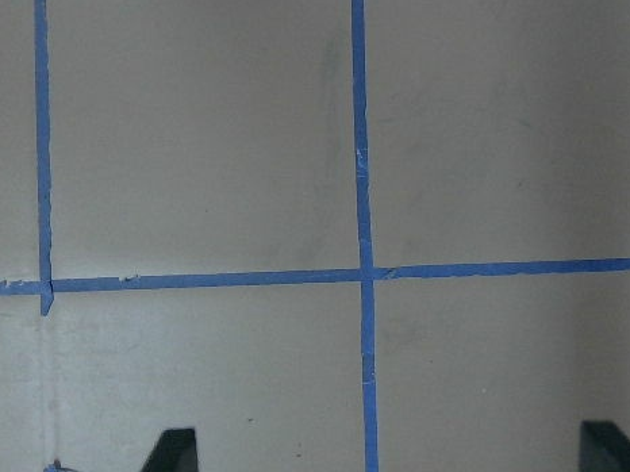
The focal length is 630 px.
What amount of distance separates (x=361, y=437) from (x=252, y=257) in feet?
0.540

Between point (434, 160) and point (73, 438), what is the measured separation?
0.352 meters

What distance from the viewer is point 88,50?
483mm

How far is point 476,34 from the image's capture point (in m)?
0.485

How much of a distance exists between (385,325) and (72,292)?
0.796 feet

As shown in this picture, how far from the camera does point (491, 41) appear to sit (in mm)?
485

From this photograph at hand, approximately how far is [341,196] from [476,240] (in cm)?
11.2

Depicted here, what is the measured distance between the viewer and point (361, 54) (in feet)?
1.590

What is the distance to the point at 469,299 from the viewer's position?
1.618 feet

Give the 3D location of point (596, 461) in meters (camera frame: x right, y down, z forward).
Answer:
(0.060, 0.048, 0.134)

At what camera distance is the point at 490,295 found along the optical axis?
49.3 centimetres

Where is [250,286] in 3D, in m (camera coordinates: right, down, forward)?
(-0.050, 0.039, 0.492)

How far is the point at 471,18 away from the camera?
0.484 meters

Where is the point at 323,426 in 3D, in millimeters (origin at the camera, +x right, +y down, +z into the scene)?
(7, 148, 496)

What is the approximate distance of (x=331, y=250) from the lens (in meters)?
0.491

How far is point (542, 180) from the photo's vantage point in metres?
0.490

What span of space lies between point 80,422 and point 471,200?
0.347 metres

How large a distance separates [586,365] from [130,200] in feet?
1.246
